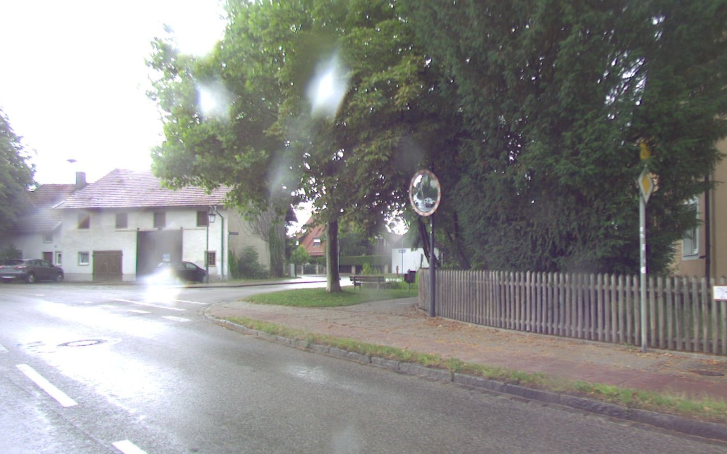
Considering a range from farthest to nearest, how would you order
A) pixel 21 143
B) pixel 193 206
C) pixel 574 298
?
pixel 21 143 > pixel 193 206 > pixel 574 298

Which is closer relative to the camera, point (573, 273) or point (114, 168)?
point (573, 273)

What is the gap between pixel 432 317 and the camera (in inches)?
426

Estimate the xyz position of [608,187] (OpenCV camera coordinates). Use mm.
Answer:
(3509, -545, 7091)

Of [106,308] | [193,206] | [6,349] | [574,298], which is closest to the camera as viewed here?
[574,298]

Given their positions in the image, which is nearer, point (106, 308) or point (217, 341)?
point (217, 341)

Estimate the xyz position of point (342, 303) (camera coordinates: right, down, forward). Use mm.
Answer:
(-639, 2357, 16173)

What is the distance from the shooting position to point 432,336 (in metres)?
8.64

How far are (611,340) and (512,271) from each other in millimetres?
2173

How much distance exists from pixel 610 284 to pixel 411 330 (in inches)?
143

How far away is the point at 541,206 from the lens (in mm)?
8196

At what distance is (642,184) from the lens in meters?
6.91

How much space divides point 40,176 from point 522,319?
43.5 metres

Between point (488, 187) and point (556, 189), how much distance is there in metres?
1.32

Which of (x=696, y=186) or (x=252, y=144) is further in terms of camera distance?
(x=252, y=144)

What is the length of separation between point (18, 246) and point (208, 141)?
3338 centimetres

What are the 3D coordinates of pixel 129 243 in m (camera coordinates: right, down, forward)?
(-16.75, 1.18, 38.36)

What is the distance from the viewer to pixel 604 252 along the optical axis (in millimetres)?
7436

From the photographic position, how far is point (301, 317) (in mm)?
12119

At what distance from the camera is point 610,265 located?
811cm

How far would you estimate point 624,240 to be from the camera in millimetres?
7995

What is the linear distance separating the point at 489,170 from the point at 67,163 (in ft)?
153

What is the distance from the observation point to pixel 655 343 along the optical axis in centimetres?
675
